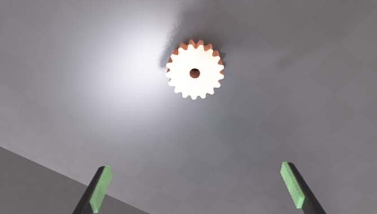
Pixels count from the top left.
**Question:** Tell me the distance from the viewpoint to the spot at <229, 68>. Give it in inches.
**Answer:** Looks like 7.4 inches.

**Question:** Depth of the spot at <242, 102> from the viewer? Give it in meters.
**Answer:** Estimated at 0.203 meters.

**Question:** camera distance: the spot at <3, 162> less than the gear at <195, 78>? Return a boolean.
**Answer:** False

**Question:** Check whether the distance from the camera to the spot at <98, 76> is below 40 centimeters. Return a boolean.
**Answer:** True

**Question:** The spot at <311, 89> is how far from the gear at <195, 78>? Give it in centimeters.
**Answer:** ~10.5 centimeters

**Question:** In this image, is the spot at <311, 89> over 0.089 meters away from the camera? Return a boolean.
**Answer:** True

